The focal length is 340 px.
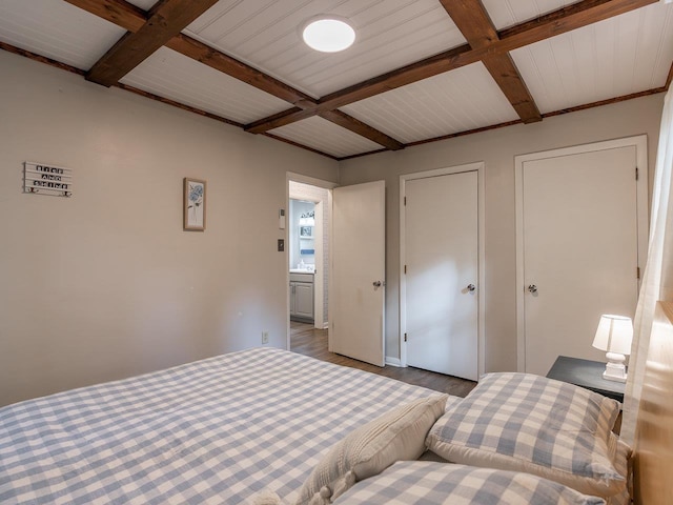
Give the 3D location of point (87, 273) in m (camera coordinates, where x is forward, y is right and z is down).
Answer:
(2.23, -1.63, 0.13)

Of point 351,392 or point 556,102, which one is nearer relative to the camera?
point 351,392

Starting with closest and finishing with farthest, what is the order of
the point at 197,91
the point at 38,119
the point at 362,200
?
the point at 38,119
the point at 197,91
the point at 362,200

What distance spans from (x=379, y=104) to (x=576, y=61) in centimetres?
127

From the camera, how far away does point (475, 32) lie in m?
1.69

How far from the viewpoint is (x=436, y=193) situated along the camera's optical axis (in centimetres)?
350

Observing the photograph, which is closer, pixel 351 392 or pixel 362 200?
pixel 351 392

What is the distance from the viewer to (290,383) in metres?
1.75

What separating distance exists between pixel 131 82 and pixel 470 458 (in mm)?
2846

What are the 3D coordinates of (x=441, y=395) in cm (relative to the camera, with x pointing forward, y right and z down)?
(140, 43, 58)

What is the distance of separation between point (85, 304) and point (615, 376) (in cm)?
319

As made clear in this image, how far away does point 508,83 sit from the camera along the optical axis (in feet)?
7.27

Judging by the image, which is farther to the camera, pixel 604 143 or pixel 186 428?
pixel 604 143

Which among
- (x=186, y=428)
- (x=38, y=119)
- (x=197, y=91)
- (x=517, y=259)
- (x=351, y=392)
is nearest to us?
(x=186, y=428)

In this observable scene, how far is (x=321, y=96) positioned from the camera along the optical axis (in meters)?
2.55

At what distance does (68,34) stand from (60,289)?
146cm

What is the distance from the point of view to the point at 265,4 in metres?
1.60

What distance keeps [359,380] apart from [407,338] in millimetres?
2028

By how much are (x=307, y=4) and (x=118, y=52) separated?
1.11 meters

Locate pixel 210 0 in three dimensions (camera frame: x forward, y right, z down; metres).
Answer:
(1.46, -0.54, -1.08)

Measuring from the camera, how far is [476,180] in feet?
10.7

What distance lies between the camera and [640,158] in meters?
2.52

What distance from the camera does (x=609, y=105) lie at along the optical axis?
2.63 m
